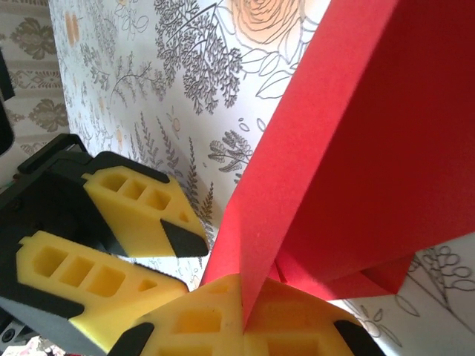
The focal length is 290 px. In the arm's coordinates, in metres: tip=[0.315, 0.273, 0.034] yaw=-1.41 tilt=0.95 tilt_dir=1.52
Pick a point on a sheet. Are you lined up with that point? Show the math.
Sheet: pixel (175, 84)
Where the gripper would land if lowered vertically: (277, 271)
Offset right in the image ≈ -0.085 m
Offset up in the image ≈ 0.067 m
Image right, in the arm's axes = (cos(yaw), sin(yaw)) = (cos(-1.41), sin(-1.41)) = (0.160, -0.987)
Image up, in the arm's axes = (-sin(yaw), cos(yaw)) = (0.987, 0.160)
Move = offset right × image right + offset up × image up = -0.085 × (0.160, -0.987) + 0.067 × (0.987, 0.160) = (0.053, 0.095) m
Target = tip + move = (0.315, 0.273) + (0.053, 0.095) = (0.368, 0.368) m
Length of the move = √(0.053² + 0.095²) = 0.109 m
Lined up (within 0.02 m)? 0.109 ≥ 0.02, so no
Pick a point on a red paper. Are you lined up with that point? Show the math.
Red paper: pixel (358, 178)
Where the gripper would land if lowered vertically: (277, 271)
Offset right in the image ≈ 0.026 m
Offset up in the image ≈ 0.039 m
Image right, in the arm's axes = (cos(yaw), sin(yaw)) = (cos(-1.41), sin(-1.41)) = (0.160, -0.987)
Image up, in the arm's axes = (-sin(yaw), cos(yaw)) = (0.987, 0.160)
Move = offset right × image right + offset up × image up = 0.026 × (0.160, -0.987) + 0.039 × (0.987, 0.160) = (0.043, -0.019) m
Target = tip + move = (0.315, 0.273) + (0.043, -0.019) = (0.358, 0.254) m
Length of the move = √(0.043² + (-0.019)²) = 0.047 m
Lined up (within 0.02 m)? 0.047 ≥ 0.02, so no
